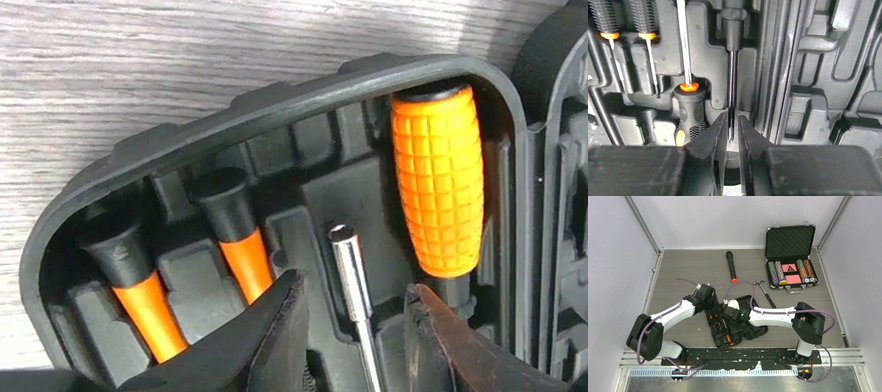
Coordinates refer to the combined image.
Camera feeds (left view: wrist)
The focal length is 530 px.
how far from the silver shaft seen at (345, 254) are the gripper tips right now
12 mm

